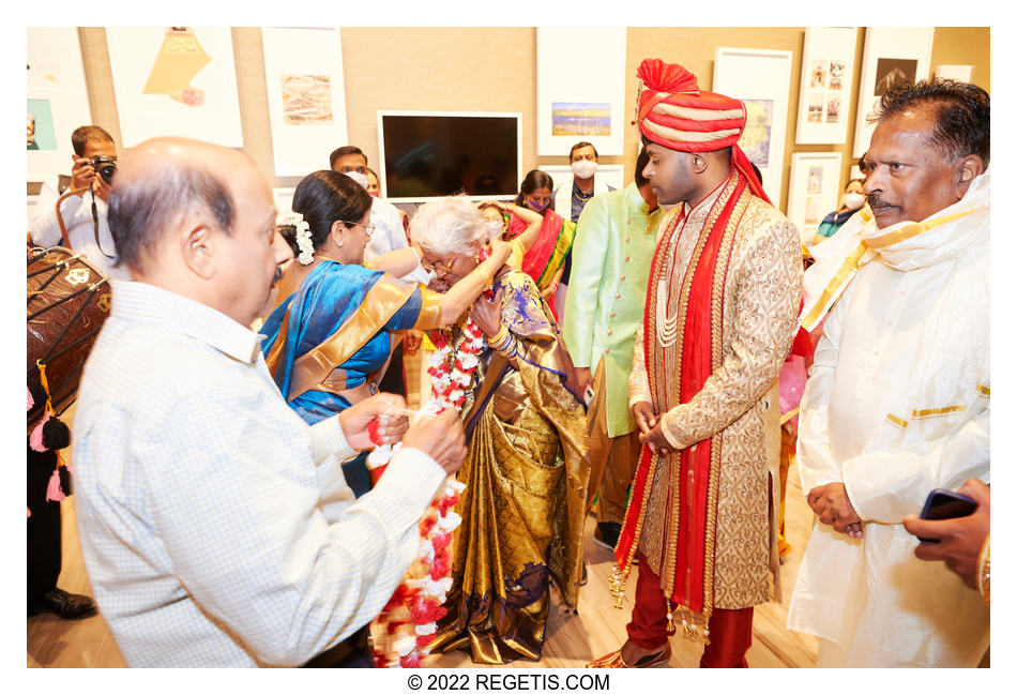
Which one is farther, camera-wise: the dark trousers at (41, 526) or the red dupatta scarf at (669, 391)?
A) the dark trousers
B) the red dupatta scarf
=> A)
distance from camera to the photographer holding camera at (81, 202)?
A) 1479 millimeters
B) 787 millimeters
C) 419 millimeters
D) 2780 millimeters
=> D)
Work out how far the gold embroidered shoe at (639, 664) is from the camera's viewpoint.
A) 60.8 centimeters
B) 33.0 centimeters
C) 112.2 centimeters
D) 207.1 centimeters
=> D)
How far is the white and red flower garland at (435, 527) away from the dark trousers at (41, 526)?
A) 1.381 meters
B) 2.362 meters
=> A)
